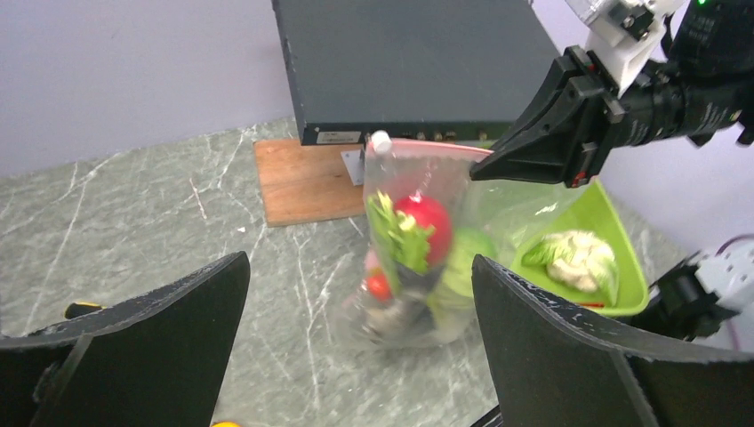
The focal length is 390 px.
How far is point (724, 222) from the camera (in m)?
0.739
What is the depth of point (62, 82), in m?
0.596
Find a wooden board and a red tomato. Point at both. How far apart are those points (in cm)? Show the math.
Wooden board: pixel (309, 193), depth: about 71.3 cm
Red tomato: pixel (417, 205), depth: about 37.0 cm
Gap across the image: about 16.5 cm
Depth gap = 71.3 - 37.0 = 34.3 cm
Straight-line distance = sqrt(gap across the image^2 + depth gap^2) = sqrt(16.5^2 + 34.3^2) = 38.1 cm
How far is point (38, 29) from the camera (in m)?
0.539
